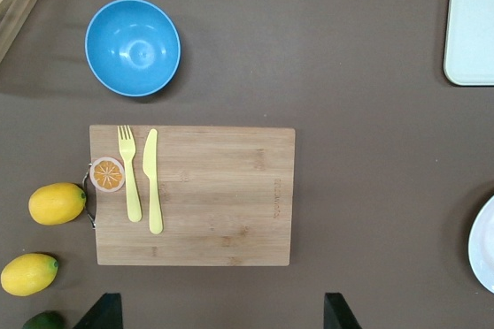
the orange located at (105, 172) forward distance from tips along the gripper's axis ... 15.4 in.
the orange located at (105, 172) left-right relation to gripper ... Left.
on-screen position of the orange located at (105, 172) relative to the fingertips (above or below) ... Above.
